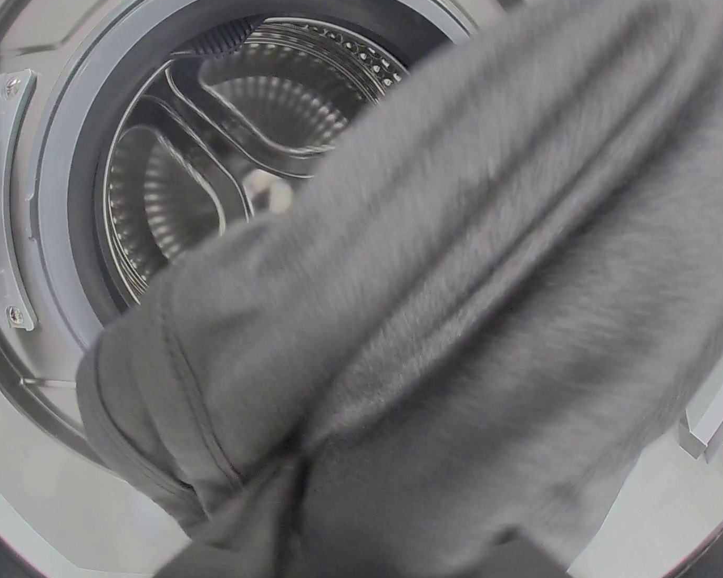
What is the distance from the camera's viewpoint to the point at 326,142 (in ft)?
1.312

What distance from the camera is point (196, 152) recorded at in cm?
31.9

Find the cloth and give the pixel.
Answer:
(478, 276)

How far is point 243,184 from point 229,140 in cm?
6.5

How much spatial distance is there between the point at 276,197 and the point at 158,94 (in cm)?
22.9

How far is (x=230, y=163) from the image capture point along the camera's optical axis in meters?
0.344

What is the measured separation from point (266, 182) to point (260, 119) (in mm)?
92

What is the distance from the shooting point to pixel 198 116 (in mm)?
305

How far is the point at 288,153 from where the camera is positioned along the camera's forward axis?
0.372m

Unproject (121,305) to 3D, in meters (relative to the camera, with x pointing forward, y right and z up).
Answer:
(0.148, -0.166, -0.009)

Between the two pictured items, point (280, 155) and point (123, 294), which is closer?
point (123, 294)

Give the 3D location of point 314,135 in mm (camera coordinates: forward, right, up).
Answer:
(388, -71, 238)

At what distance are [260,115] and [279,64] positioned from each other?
81mm

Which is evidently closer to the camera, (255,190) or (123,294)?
(123,294)

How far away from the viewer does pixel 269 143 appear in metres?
0.356

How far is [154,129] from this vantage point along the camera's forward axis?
0.287 metres

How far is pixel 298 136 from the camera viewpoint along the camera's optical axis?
14.73 inches
